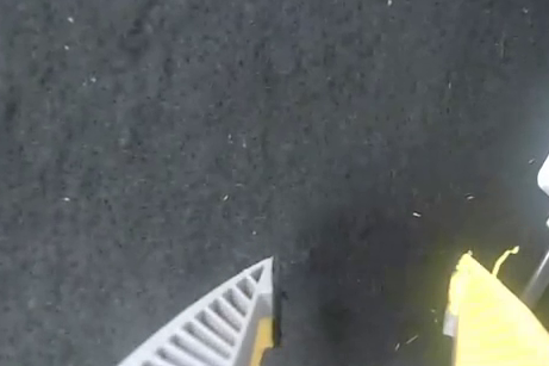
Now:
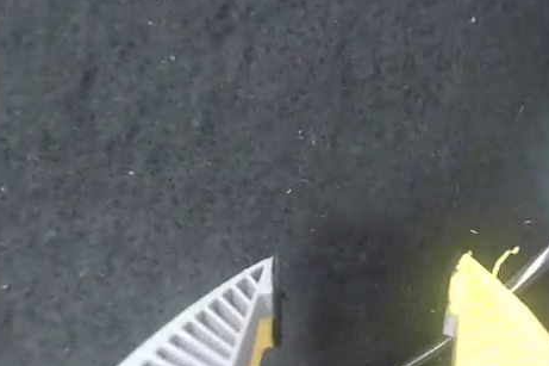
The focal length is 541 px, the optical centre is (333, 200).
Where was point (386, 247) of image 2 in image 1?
[329, 240]
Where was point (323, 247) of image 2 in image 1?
[266, 248]
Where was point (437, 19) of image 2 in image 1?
[353, 7]
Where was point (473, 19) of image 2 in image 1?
[389, 2]
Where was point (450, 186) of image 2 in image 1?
[386, 172]
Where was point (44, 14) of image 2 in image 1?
out of view
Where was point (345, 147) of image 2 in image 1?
[277, 146]
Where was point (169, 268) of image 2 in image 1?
[116, 289]
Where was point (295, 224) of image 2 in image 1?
[236, 229]
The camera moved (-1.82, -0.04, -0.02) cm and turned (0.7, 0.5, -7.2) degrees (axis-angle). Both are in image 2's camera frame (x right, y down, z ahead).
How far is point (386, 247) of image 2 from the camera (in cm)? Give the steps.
In image 1: (329, 240)
Lens distortion: small
Without the rotation = (329, 240) rotated by (-0.7, -0.5, 7.2) degrees = (319, 246)
Parallax in x = 319 - 386 = -67 px
Pixels from centre = 319 - 333 = -14 px
Depth = (focal length * move right - pixels from centre * move ahead) / parallax = (541 * (-1.82) - (-14) * (-0.02)) / (-67) = (-984.62 - 0.28) / (-67) = -984.9 / (-67) = 14.7 cm
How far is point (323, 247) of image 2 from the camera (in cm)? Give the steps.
In image 1: (266, 248)
Lens distortion: small
Without the rotation = (266, 248) rotated by (-0.7, -0.5, 7.2) degrees = (255, 246)
Parallax in x = 255 - 323 = -68 px
Pixels from centre = 255 - 333 = -78 px
Depth = (focal length * move right - pixels from centre * move ahead) / parallax = (541 * (-1.82) - (-78) * (-0.02)) / (-68) = (-984.62 - 1.56) / (-68) = -986.18 / (-68) = 14.5 cm
